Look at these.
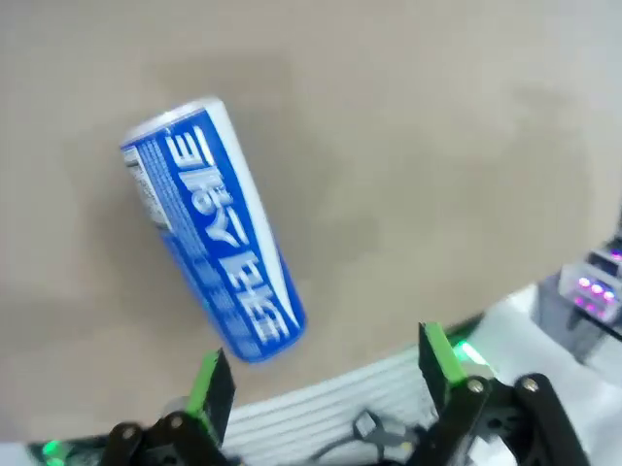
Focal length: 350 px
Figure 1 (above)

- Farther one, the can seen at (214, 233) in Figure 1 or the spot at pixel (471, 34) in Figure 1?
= spot at pixel (471, 34) in Figure 1
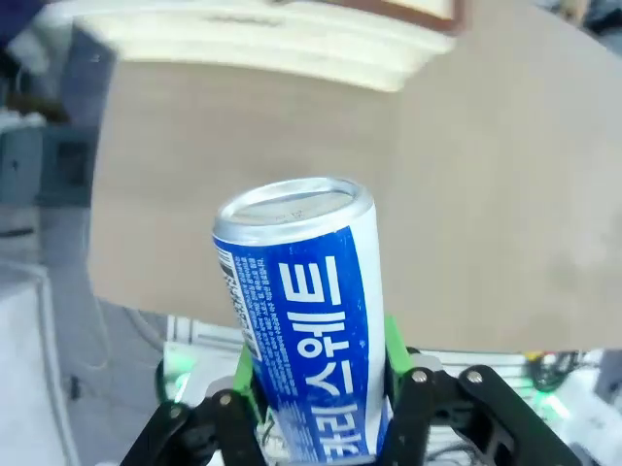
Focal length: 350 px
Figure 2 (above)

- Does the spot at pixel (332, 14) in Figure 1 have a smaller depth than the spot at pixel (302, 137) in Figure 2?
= Yep.
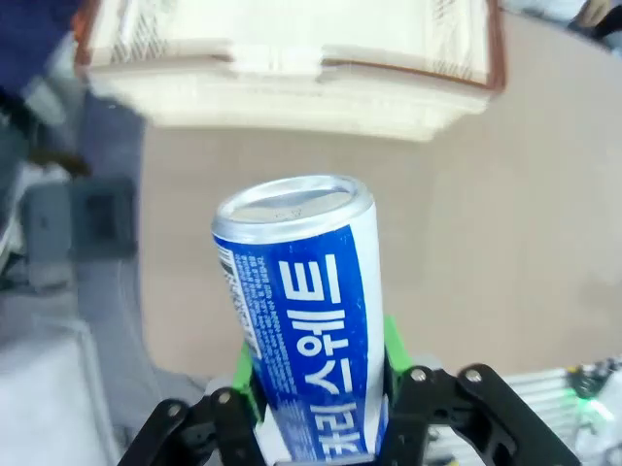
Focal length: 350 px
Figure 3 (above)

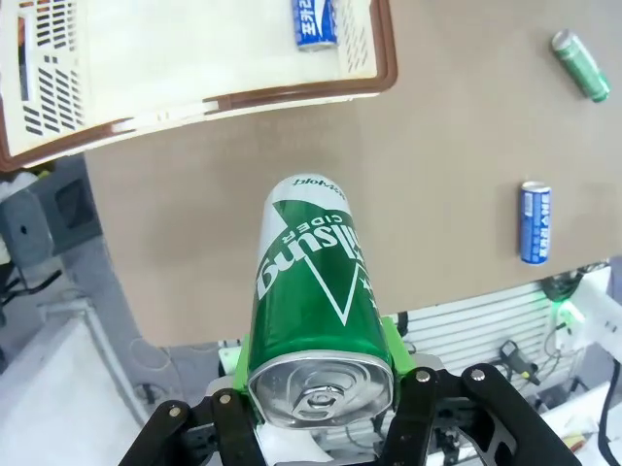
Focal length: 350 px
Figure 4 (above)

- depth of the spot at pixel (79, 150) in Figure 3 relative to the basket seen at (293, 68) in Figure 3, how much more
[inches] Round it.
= 41
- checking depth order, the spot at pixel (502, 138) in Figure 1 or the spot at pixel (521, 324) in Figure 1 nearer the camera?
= spot at pixel (502, 138) in Figure 1
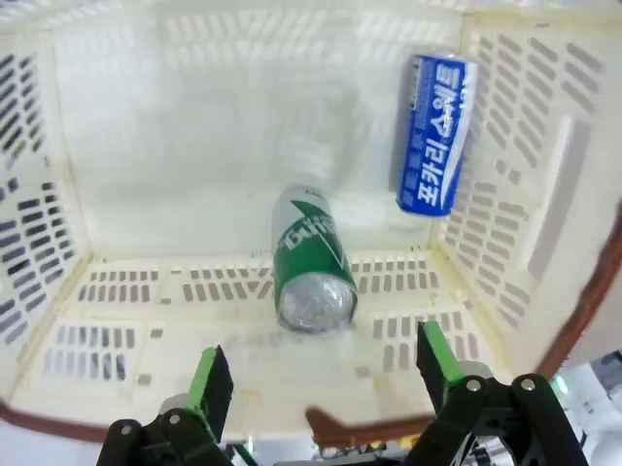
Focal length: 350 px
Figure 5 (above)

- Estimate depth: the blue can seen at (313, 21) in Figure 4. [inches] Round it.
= 14
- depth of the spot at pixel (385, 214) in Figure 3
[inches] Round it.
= 19
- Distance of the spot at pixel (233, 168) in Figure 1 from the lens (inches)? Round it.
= 6
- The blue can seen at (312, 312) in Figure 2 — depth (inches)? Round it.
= 4
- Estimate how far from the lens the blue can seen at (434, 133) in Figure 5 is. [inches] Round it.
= 10
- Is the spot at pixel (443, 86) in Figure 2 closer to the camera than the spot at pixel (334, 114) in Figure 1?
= Nope.
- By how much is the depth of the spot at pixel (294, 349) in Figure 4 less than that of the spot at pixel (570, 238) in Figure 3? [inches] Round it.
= 15
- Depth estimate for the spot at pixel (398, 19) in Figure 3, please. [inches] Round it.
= 17
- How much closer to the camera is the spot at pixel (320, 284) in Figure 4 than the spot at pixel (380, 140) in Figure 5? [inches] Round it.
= 7
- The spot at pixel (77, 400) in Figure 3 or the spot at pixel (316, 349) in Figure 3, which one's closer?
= spot at pixel (316, 349) in Figure 3
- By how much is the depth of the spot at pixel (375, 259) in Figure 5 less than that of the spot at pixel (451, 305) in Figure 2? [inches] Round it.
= 6
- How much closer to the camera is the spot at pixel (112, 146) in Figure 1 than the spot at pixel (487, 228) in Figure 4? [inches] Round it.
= 15
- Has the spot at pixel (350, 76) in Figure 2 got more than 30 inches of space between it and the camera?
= Nope.
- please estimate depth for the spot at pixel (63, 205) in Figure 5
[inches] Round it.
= 11
